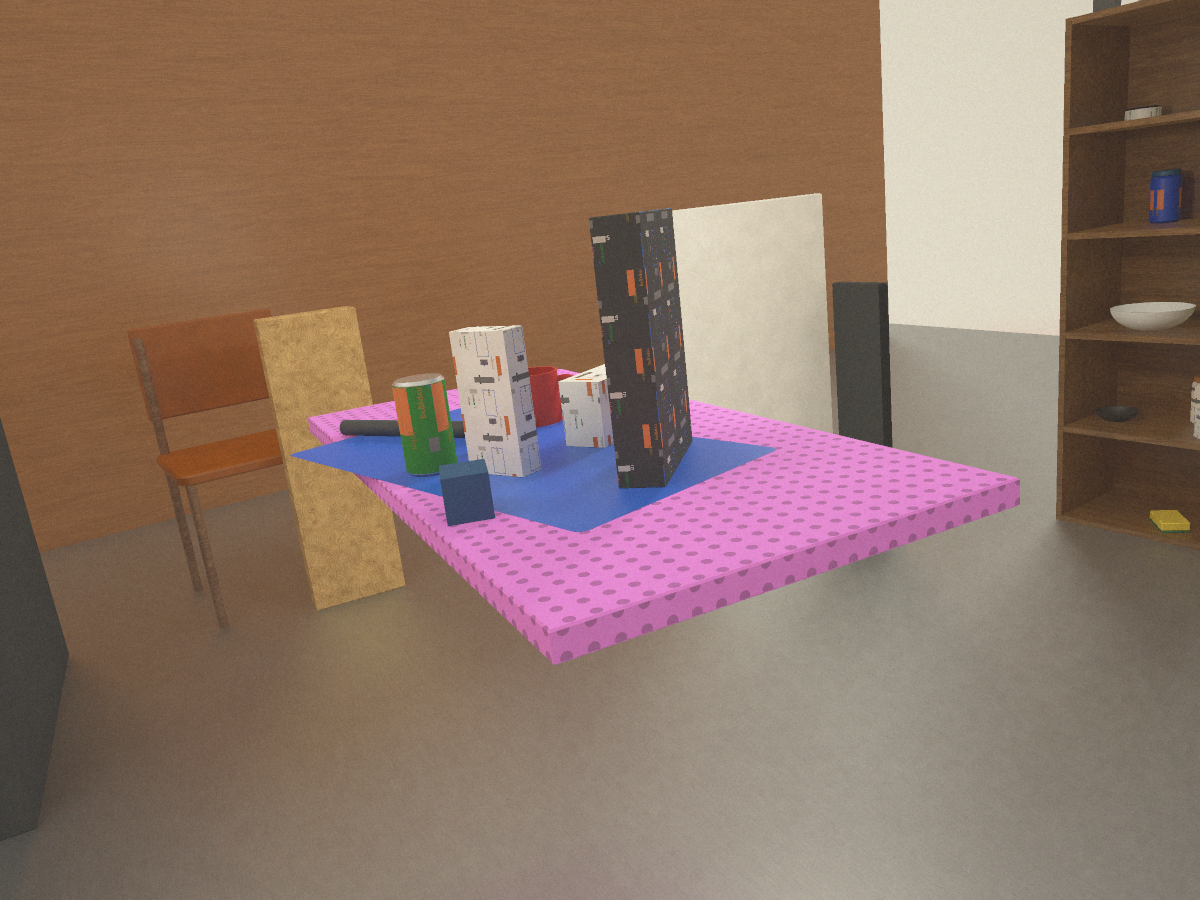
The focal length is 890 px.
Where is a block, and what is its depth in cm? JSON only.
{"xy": [466, 492], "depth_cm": 92.5}
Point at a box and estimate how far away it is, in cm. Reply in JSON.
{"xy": [496, 398], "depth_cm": 106.4}
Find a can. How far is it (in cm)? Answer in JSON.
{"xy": [424, 423], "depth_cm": 110.8}
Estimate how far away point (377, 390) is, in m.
4.150
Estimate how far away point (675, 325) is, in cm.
106.7
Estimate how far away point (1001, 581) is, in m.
2.297
